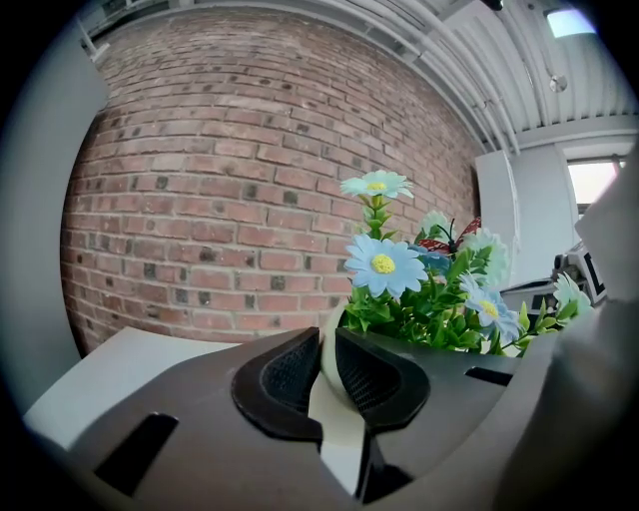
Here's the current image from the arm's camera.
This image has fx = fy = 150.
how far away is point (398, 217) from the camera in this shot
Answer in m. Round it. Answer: 0.54m
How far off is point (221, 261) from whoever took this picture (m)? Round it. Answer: 0.34m
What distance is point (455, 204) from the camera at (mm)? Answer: 718mm
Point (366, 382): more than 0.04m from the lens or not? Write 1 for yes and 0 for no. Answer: 1
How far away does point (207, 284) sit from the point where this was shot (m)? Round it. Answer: 0.33m
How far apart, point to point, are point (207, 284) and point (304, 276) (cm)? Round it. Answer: 26cm
